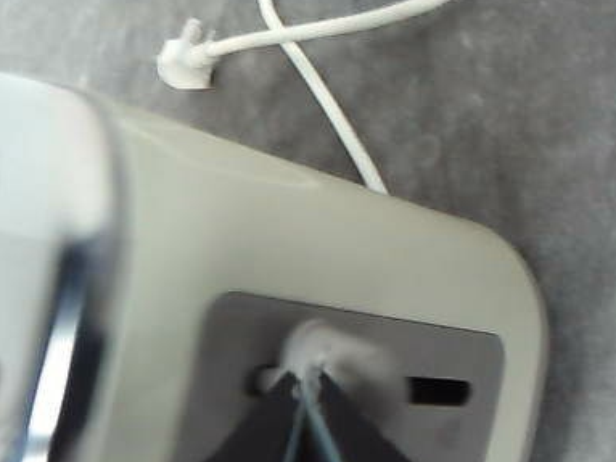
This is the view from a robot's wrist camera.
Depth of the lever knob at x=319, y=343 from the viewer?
About 15.5 centimeters

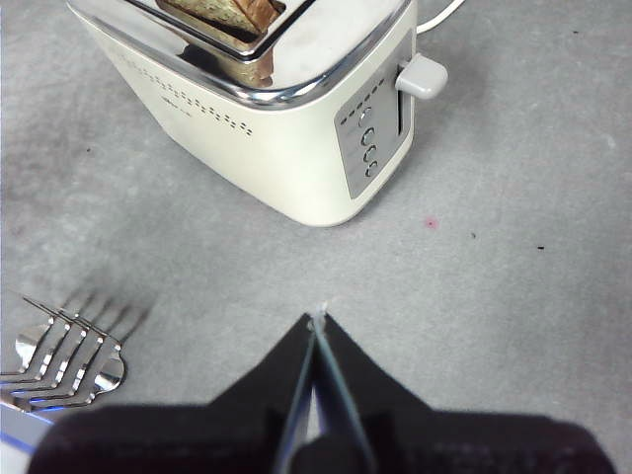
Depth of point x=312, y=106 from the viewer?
About 25.7 centimeters

